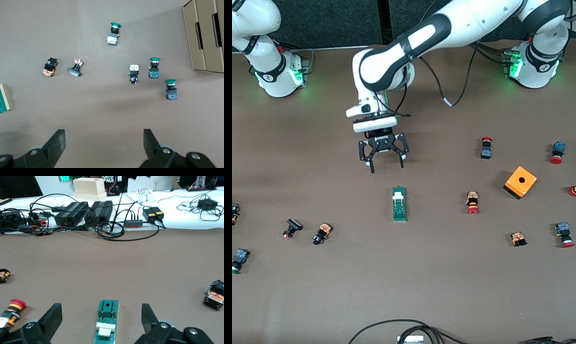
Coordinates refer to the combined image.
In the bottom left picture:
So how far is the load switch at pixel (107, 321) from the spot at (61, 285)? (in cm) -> 20.9 centimeters
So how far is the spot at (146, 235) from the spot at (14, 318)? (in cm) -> 54.8 centimeters
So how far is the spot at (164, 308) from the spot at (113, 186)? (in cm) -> 124.4 centimeters
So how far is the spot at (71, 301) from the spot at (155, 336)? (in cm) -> 33.5 centimeters
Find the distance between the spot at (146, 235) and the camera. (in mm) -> 609 millimeters
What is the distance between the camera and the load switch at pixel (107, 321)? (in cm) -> 30.0 centimeters
